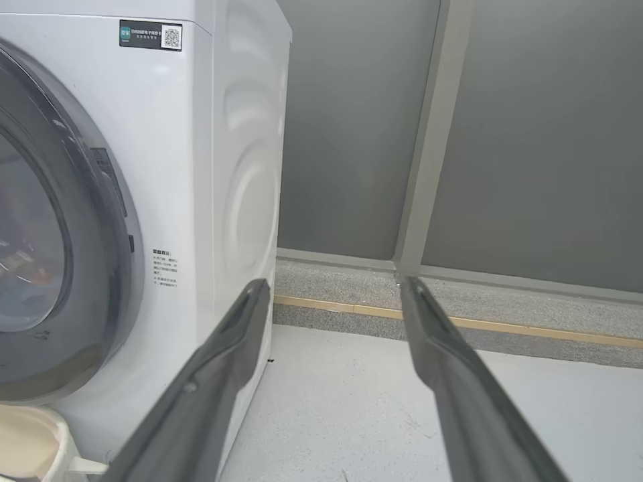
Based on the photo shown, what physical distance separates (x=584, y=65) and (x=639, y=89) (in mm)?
240

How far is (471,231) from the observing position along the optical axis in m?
1.329

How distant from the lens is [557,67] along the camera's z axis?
1120 millimetres

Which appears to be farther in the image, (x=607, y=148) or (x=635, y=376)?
(x=607, y=148)

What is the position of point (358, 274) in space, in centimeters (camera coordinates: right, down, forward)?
(14.4, 13.6, 129.4)

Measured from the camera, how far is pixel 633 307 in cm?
128.9

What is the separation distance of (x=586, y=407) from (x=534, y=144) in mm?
911

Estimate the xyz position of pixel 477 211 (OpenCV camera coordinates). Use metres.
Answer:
(0.630, -0.120, 1.300)

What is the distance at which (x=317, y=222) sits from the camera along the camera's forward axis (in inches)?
53.04

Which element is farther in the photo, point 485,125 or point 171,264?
point 485,125

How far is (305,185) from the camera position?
51.44 inches

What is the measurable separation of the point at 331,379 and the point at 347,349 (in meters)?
0.154

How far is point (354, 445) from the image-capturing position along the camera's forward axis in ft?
2.401

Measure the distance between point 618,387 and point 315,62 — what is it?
149.0 centimetres

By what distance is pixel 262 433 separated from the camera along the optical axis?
0.742 m

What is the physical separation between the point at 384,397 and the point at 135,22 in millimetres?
924

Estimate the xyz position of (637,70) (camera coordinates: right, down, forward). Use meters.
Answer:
(1.155, -0.625, 1.096)

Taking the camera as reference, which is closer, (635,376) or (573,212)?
(635,376)

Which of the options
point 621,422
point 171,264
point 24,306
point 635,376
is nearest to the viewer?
point 171,264

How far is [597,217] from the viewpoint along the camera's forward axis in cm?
127.7

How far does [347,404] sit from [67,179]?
2.526ft

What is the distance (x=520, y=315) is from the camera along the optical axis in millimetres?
1159

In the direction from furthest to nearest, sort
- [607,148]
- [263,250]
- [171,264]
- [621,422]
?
[607,148], [621,422], [263,250], [171,264]
